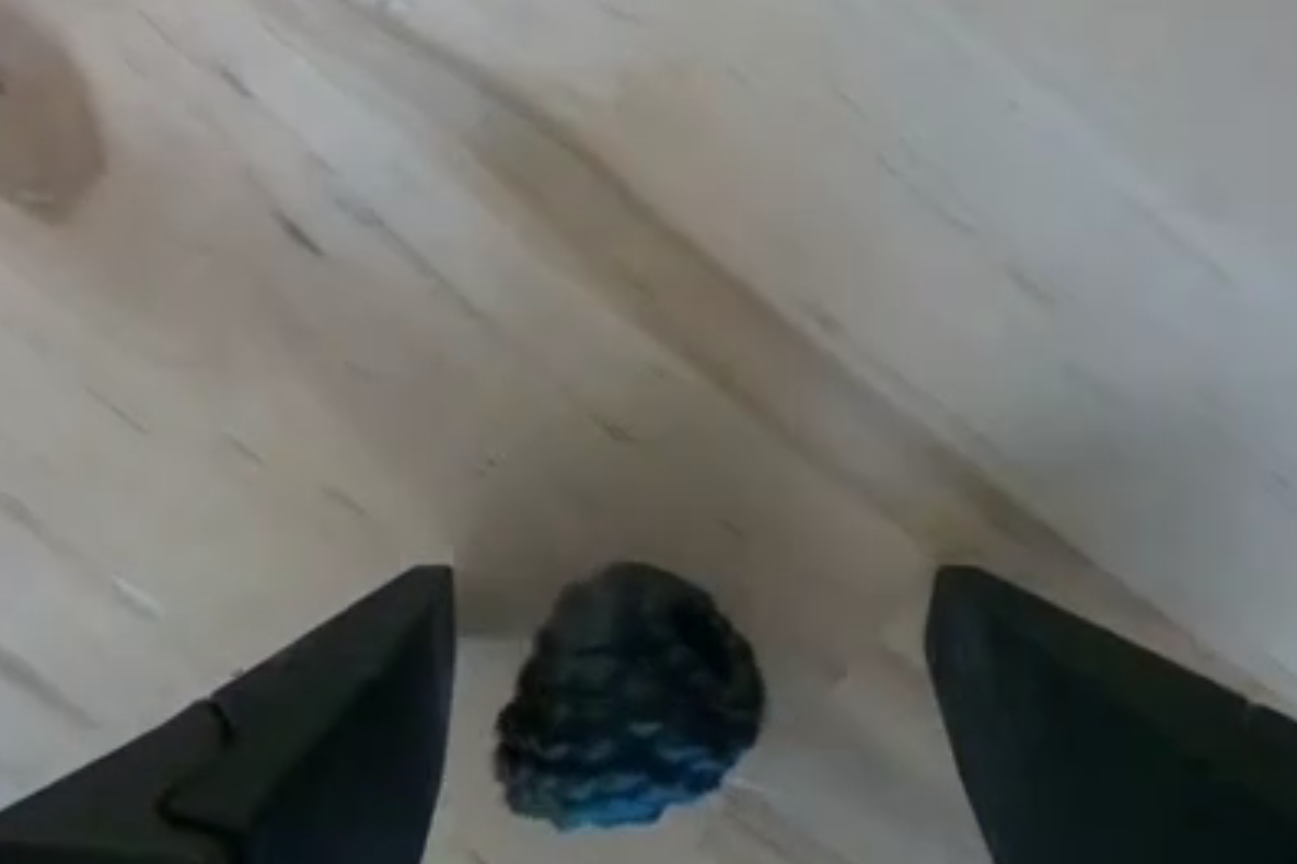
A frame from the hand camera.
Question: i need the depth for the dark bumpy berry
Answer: 0.093 m

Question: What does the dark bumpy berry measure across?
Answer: 0.022 m

